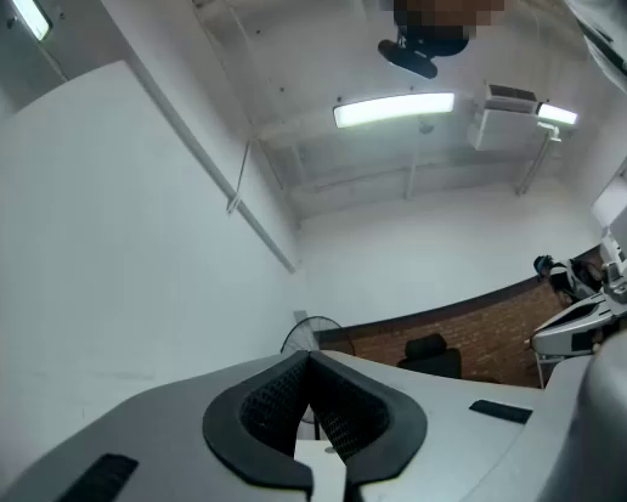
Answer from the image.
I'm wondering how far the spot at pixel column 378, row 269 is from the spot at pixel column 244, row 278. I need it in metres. approximately 1.530 metres
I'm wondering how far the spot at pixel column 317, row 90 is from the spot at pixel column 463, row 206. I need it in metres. approximately 2.401 metres
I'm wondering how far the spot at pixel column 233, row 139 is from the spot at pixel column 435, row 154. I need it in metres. approximately 2.361 metres
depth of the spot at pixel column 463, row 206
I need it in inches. approximately 87.6 inches
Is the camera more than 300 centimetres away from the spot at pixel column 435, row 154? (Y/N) N
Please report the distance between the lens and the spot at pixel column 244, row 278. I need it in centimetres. approximately 117.0 centimetres
